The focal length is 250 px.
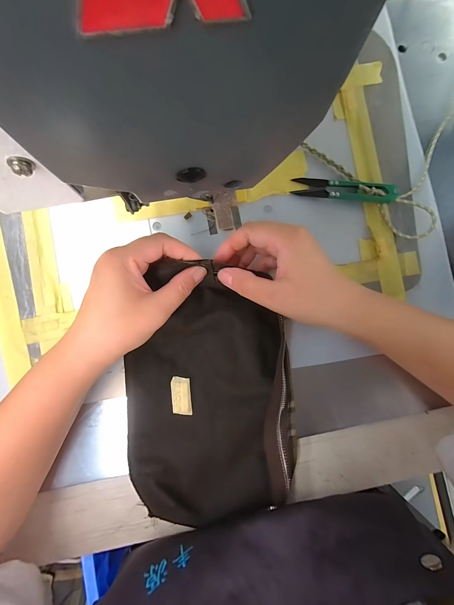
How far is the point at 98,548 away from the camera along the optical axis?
23.9 cm

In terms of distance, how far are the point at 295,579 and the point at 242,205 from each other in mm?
316

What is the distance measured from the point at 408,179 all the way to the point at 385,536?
0.331 meters

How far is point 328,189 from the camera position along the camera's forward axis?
0.859 feet

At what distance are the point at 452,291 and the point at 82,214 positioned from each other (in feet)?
1.303

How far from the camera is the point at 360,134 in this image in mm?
273

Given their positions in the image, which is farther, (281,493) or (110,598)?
(281,493)

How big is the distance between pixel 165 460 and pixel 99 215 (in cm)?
24.9

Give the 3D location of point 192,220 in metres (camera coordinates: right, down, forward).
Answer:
(-0.036, -0.085, 0.258)

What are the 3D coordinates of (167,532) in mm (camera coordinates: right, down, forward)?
(-58, 223, 242)

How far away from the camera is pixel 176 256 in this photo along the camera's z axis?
0.666 ft

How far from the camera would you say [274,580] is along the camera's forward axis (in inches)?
7.18

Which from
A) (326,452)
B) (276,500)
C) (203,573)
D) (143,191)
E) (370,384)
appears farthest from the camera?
(370,384)

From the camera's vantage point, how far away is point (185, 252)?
8.08 inches

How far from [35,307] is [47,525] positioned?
20.9cm

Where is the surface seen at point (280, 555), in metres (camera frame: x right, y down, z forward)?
(0.042, 0.197, 0.194)

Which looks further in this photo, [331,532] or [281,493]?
[281,493]

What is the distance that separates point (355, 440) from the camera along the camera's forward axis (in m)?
0.261

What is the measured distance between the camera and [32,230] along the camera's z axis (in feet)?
0.807

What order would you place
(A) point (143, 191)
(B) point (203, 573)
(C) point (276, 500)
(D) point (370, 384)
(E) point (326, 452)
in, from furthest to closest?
(D) point (370, 384) > (E) point (326, 452) > (C) point (276, 500) > (B) point (203, 573) > (A) point (143, 191)

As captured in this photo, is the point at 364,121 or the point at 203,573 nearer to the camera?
the point at 203,573

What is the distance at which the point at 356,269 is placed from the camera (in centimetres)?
26.1

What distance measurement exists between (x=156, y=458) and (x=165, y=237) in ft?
0.661
